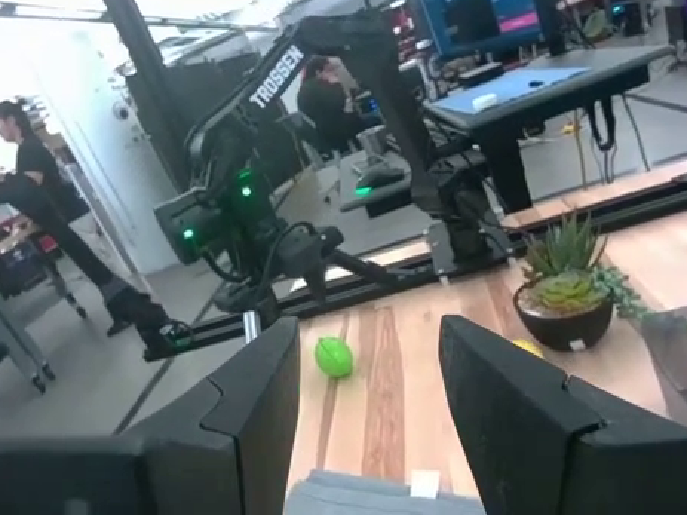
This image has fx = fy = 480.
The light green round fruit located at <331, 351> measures 0.05 meters across.
